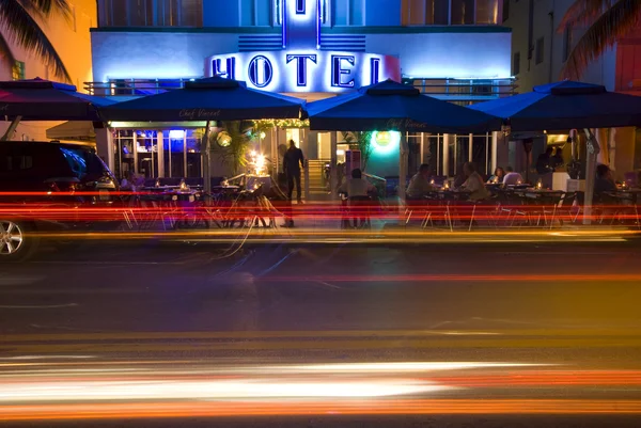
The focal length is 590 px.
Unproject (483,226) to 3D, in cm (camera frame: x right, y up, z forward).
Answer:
(349, -27, 1273)

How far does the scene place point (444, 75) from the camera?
1991cm

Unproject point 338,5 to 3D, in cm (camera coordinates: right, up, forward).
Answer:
(59, 701, 1997)

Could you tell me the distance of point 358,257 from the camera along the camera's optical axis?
9883mm

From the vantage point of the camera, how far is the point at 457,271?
878 cm

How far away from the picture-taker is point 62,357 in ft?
16.8

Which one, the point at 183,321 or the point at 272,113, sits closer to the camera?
the point at 183,321

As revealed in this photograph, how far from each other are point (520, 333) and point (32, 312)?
5271mm

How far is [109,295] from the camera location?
7.43 m

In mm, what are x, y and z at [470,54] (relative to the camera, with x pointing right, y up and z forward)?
(5029, 5333, 19891)

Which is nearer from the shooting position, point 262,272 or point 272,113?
point 262,272

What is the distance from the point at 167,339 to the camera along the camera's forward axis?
18.7ft

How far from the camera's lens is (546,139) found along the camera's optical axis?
2427 centimetres

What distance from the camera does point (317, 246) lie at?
1090 centimetres

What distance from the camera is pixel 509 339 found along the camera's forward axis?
18.6 ft

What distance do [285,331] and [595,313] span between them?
3.40 meters

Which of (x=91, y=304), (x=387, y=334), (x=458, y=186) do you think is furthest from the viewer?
(x=458, y=186)

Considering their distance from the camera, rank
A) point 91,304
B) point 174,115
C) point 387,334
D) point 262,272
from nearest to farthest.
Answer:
point 387,334, point 91,304, point 262,272, point 174,115

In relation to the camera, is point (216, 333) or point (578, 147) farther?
point (578, 147)

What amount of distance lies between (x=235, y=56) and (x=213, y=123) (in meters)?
2.52

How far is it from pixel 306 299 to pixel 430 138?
13993 millimetres

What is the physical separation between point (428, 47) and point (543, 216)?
30.8ft

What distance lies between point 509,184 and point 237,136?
316 inches
